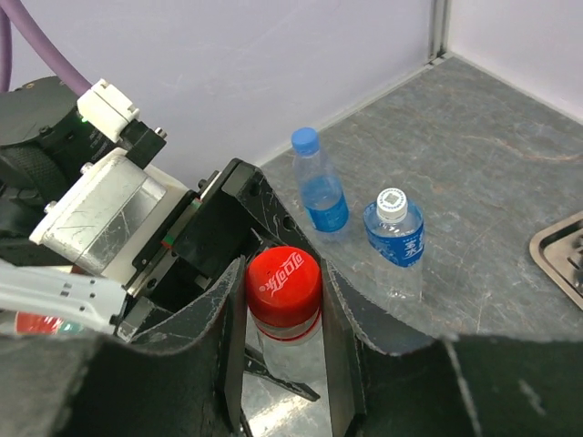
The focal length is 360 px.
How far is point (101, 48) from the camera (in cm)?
52.9
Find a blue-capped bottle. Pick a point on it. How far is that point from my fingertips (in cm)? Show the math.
Where the fingertips would meet: pixel (285, 269), depth ~ 14.9 cm
Blue-capped bottle: pixel (320, 187), depth ~ 48.0 cm
Forward = object depth - fingertip depth = 48.0 - 14.9 = 33.1 cm
Right of the fingertips ~ 4.2 cm
Down from the fingertips ~ -6.4 cm
Straight-line distance = sqrt(forward**2 + right**2 + down**2) = sqrt(33.1**2 + 4.2**2 + (-6.4)**2) = 34.0 cm
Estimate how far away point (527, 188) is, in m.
0.56
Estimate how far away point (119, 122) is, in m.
0.14
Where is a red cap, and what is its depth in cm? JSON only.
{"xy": [283, 275], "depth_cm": 13.1}
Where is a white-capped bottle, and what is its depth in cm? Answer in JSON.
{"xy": [395, 238], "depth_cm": 38.0}
